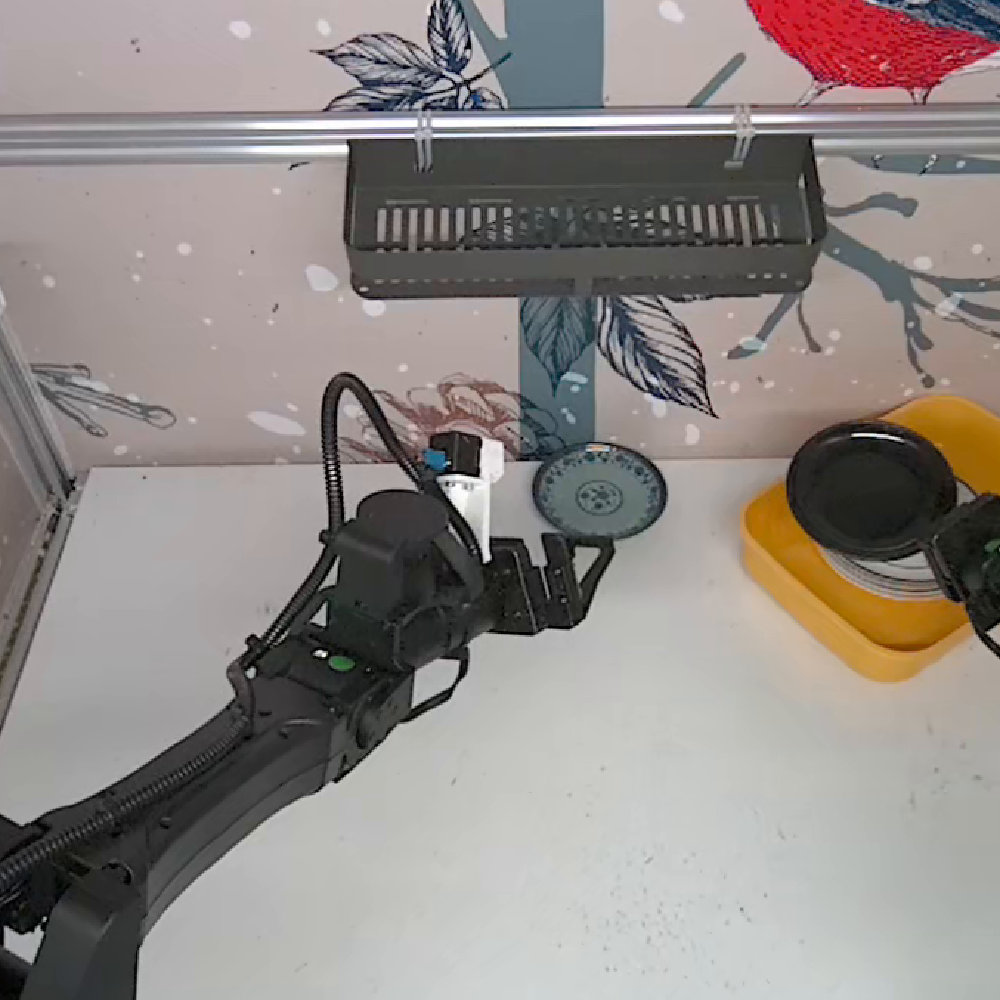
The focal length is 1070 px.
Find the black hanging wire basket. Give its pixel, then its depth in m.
(463, 225), 1.076 m
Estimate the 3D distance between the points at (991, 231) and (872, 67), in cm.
21.9
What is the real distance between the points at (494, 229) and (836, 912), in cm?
71.2
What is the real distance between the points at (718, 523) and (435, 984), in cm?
57.3
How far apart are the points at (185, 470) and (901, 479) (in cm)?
77.8
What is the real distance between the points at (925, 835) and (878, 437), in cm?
36.6
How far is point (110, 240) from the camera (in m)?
1.05
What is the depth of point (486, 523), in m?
1.17
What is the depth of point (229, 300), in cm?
109.6
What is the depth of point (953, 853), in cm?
95.9
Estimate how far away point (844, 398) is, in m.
1.20
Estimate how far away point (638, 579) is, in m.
1.13
